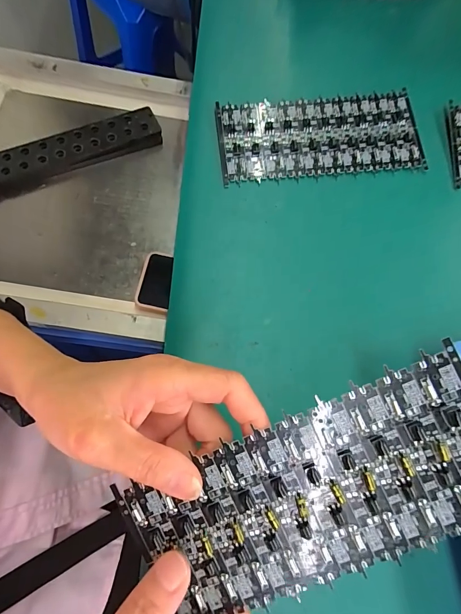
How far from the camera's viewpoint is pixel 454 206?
29.5 centimetres

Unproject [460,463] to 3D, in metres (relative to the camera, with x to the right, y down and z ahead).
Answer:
(0.097, 0.067, 0.142)

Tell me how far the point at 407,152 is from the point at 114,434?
308mm

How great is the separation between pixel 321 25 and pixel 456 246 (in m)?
0.277

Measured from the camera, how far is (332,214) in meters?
0.300

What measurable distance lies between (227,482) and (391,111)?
0.324 meters

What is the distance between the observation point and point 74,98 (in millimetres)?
571

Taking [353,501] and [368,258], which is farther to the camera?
[368,258]

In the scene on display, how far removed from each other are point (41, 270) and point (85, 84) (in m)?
0.314

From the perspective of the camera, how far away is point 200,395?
15.1 centimetres

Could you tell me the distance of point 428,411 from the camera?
0.474 ft

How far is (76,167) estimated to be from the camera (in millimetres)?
503

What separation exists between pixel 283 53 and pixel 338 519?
457 mm

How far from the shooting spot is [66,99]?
1.850 feet

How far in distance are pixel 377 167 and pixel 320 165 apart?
4.6 centimetres

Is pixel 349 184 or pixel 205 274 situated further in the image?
pixel 205 274

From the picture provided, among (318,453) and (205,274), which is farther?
(205,274)

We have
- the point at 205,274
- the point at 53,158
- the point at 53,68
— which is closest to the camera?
the point at 205,274

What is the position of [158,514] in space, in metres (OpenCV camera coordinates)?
(-0.034, 0.099, 0.151)

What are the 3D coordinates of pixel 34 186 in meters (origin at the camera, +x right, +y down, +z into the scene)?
(-0.282, -0.168, 0.495)

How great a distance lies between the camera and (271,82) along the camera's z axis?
0.431 meters

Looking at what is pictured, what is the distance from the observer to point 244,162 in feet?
0.947

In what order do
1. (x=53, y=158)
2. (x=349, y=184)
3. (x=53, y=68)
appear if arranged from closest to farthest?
1. (x=349, y=184)
2. (x=53, y=158)
3. (x=53, y=68)
